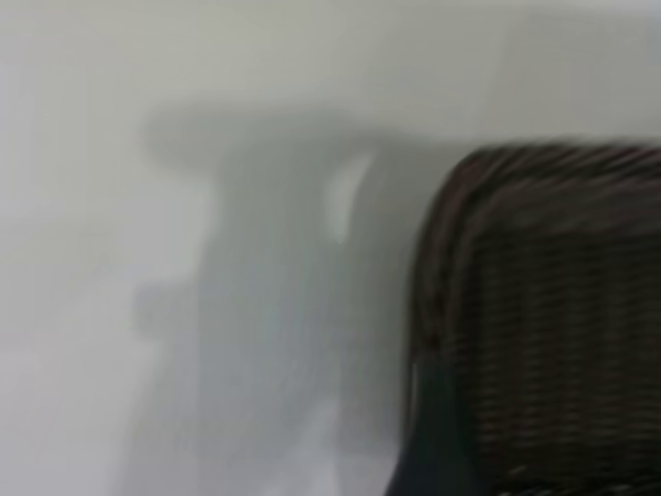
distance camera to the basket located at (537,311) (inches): 12
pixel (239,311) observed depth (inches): 12
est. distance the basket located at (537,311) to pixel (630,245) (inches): 2
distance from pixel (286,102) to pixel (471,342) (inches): 6
